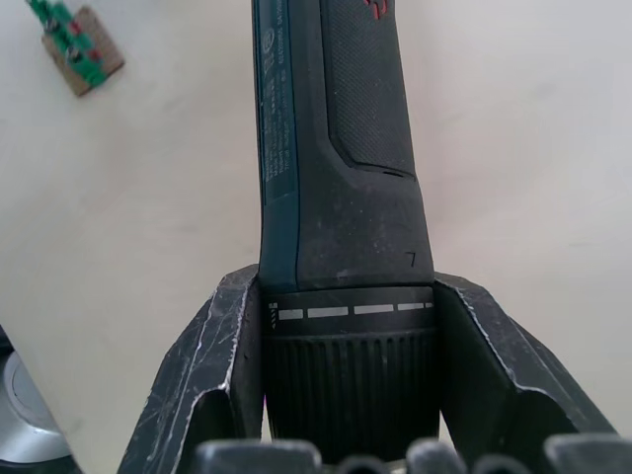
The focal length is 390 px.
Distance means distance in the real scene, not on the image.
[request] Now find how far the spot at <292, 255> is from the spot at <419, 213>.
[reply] ~2.8cm
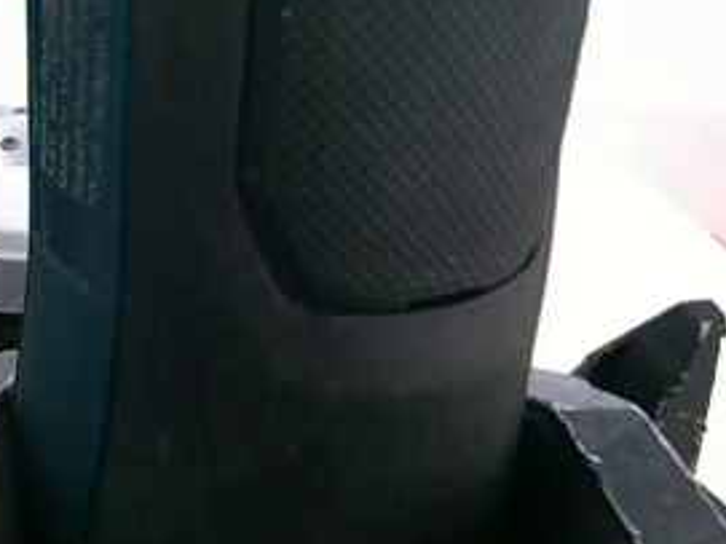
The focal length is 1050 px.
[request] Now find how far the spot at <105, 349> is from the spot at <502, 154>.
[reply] ~2.7cm
